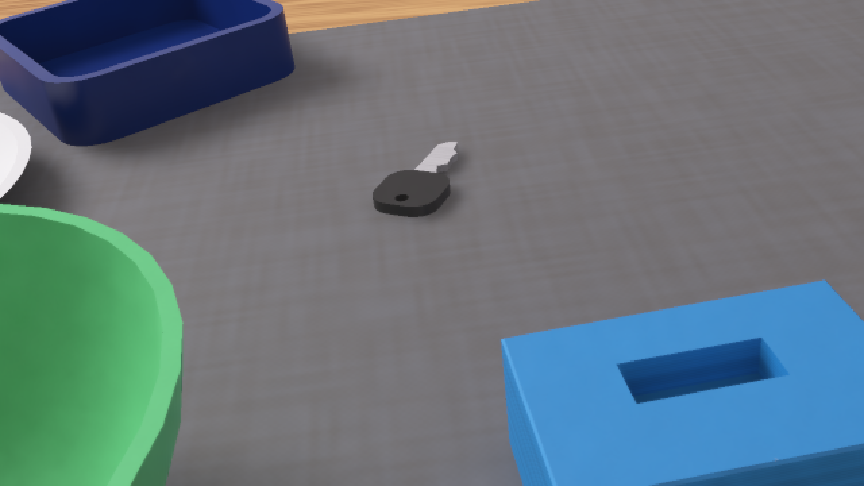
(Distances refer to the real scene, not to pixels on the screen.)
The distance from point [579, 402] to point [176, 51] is 22.4 centimeters.
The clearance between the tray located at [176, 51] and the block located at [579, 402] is 20.1 centimeters.
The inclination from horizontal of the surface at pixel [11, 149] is 28°.
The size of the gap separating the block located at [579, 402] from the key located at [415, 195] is 8.9 centimeters.
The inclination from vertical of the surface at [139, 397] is 32°.
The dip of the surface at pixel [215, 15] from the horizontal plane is 90°.
